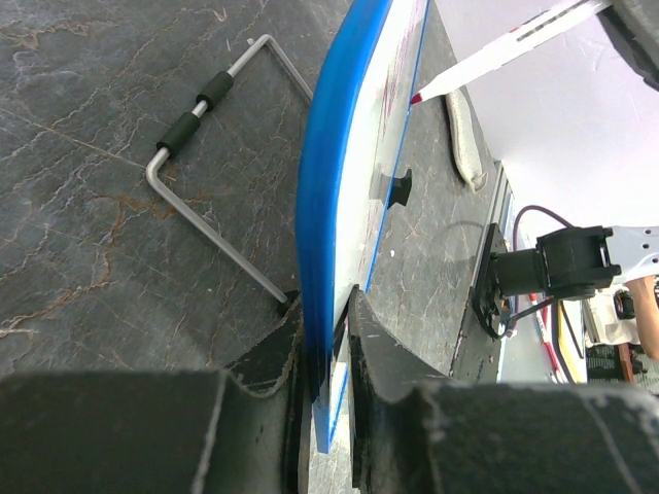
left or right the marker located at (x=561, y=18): Right
